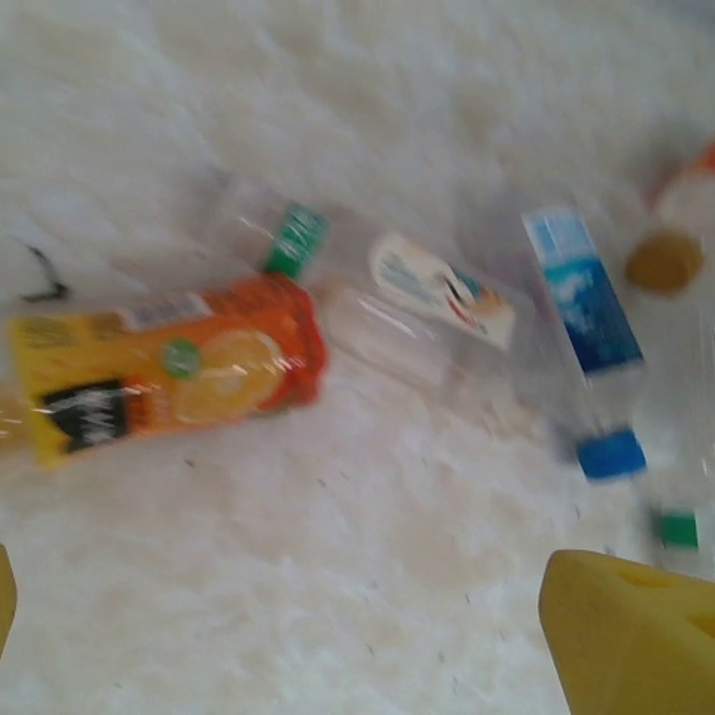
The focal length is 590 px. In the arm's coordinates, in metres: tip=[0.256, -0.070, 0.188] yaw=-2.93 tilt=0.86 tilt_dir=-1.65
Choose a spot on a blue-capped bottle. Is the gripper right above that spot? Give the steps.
Blue-capped bottle: pixel (583, 373)
Spot straight below the gripper: (145, 576)
Error right in the picture ≈ 0.202 m
Error up in the picture ≈ 0.098 m
Picture right, in the arm's axes = (cos(yaw), sin(yaw)) = (cos(-2.93), sin(-2.93)) = (-0.978, -0.210)
Picture up, in the arm's axes = (-sin(yaw), cos(yaw)) = (0.210, -0.978)
Move = error right × picture right + error up × picture up = 0.202 × (-0.978, -0.210) + 0.098 × (0.210, -0.978) = (-0.177, -0.138) m
New position = tip + move = (0.256, -0.070) + (-0.177, -0.138) = (0.079, -0.208) m
Length of the move = √((-0.177)² + (-0.138)²) = 0.224 m
Lined up (within 0.02 m)? 0.224 ≥ 0.02, so no
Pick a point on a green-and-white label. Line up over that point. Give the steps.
Green-and-white label: pixel (301, 234)
Spot straight below the gripper: (145, 576)
Error right in the picture ≈ 0.054 m
Error up in the picture ≈ 0.150 m
Picture right, in the arm's axes = (cos(yaw), sin(yaw)) = (cos(-2.93), sin(-2.93)) = (-0.978, -0.210)
Picture up, in the arm's axes = (-sin(yaw), cos(yaw)) = (0.210, -0.978)
Move = error right × picture right + error up × picture up = 0.054 × (-0.978, -0.210) + 0.150 × (0.210, -0.978) = (-0.021, -0.158) m
New position = tip + move = (0.256, -0.070) + (-0.021, -0.158) = (0.235, -0.228) m
Length of the move = √((-0.021)² + (-0.158)²) = 0.159 m
Already lined up (within 0.02 m)? 0.159 ≥ 0.02, so no
